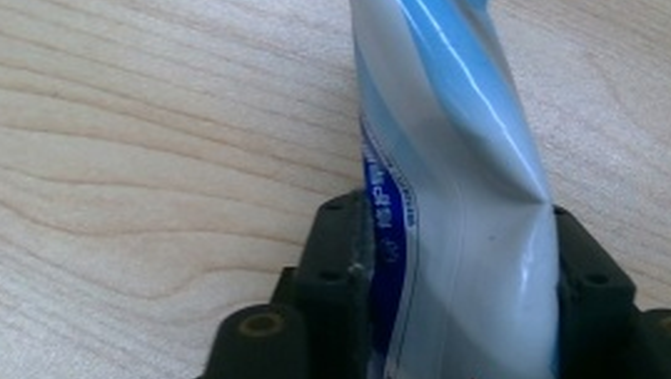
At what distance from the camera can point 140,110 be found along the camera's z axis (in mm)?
114

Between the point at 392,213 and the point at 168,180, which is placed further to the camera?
the point at 168,180

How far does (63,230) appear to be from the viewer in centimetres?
11.3

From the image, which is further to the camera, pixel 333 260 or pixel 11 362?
pixel 11 362

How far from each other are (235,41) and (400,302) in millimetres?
68

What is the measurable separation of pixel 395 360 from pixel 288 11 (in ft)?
0.249

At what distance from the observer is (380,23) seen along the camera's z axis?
2.60 inches

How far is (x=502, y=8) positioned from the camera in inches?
4.52

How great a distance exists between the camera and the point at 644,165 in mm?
111

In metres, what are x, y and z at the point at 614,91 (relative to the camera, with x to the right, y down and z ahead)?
(0.061, -0.021, 0.113)

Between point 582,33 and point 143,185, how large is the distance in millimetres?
97

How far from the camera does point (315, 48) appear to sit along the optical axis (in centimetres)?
11.5

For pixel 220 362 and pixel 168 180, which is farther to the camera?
pixel 168 180

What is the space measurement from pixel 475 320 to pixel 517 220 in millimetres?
13

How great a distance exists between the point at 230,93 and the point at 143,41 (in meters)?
0.020

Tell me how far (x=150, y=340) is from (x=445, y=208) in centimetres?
7.2

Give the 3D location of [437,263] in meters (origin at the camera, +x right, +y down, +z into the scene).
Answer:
(0.013, 0.009, 0.068)

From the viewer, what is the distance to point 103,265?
112mm

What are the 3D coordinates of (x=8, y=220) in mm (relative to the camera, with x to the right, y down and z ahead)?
(-63, 6, 113)

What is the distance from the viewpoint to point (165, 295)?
111 mm

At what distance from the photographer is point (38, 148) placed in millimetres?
114
